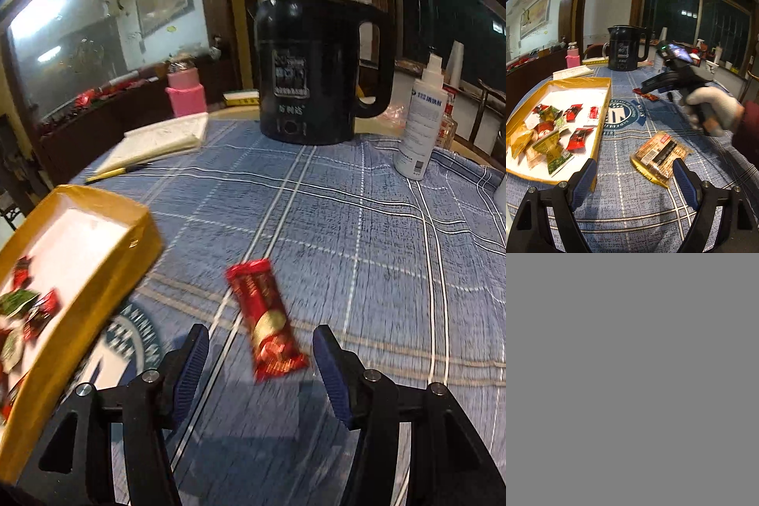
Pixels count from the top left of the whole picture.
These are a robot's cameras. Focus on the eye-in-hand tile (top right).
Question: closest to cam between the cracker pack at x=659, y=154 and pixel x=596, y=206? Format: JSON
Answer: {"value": "pixel x=596, y=206"}

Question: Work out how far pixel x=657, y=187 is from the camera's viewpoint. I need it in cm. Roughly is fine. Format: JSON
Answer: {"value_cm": 16}

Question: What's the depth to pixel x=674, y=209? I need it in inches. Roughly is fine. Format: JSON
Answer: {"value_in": 5}

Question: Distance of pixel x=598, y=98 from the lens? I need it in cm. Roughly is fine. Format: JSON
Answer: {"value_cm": 32}

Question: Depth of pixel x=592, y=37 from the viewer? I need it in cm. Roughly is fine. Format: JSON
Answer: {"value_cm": 149}

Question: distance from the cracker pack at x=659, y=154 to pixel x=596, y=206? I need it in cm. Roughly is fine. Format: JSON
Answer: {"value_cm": 12}

